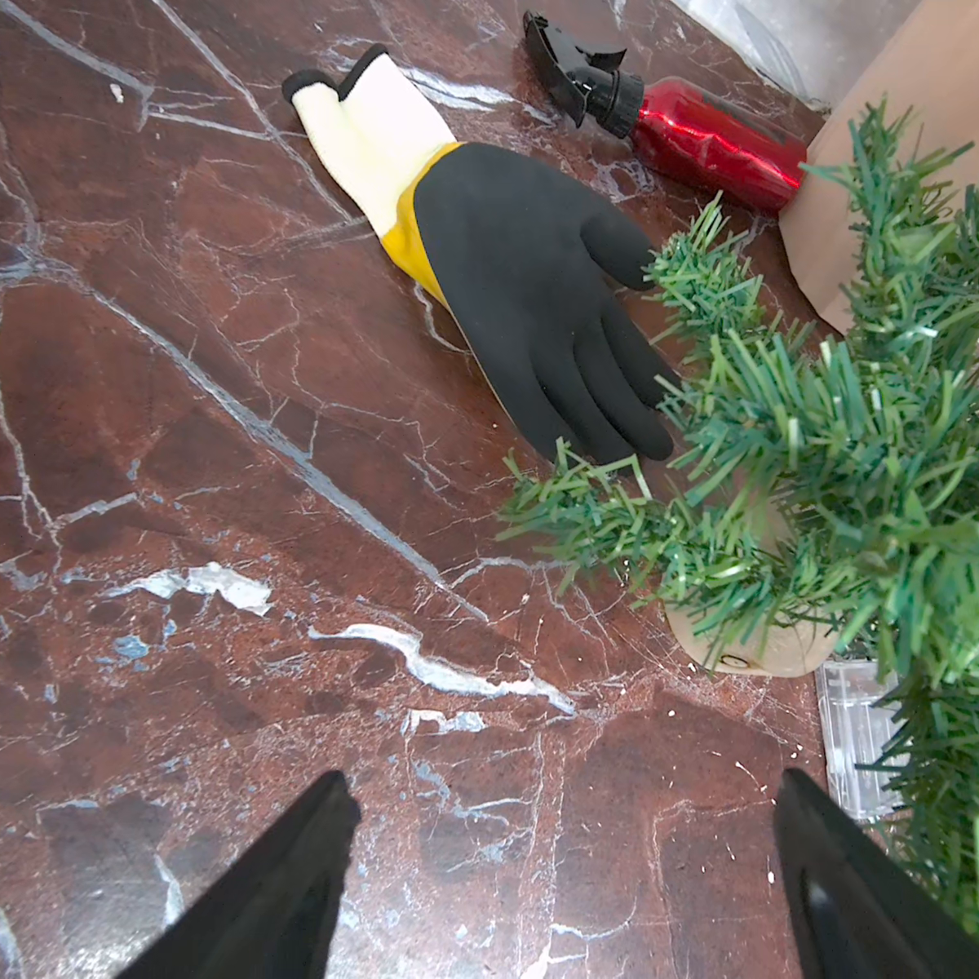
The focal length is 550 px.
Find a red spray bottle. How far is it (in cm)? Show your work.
Pixel: (697, 137)
Opposite edges: (529, 54), (797, 188)
Size in the image = √((797 − 529)² + (188 − 54)²) = 300 px
Actual size ≈ 19.0 cm
Distance = focal length × actual size / size in the image = 550 × 19.0 / 300 = 34.8 cm
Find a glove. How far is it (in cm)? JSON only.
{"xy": [495, 229], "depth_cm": 27.3}
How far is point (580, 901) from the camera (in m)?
0.25
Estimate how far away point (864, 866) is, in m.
0.07
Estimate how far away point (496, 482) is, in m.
0.28
